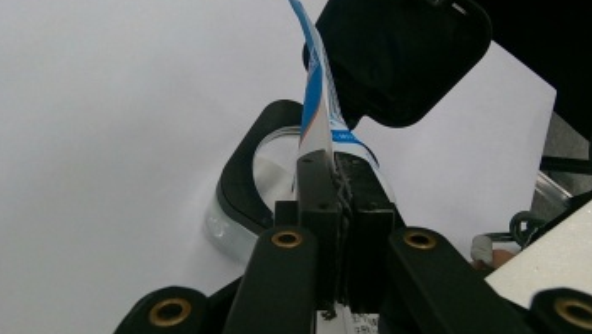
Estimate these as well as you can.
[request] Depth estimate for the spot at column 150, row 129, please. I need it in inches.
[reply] 10.1 in.
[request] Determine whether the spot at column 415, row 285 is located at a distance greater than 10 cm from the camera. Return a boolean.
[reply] False
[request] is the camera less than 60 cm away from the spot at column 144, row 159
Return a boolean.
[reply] True
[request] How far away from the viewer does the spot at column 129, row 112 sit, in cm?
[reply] 25.5 cm.
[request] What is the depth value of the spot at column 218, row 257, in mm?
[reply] 234 mm.
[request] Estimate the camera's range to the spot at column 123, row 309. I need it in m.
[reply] 0.205 m.
